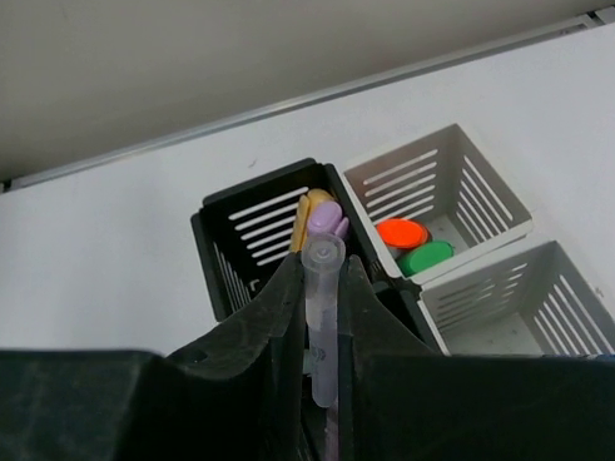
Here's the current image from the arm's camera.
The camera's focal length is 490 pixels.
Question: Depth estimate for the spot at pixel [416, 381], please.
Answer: 1.3in

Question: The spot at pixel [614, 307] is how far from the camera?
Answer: 8.4in

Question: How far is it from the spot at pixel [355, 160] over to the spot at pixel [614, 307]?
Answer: 5.9in

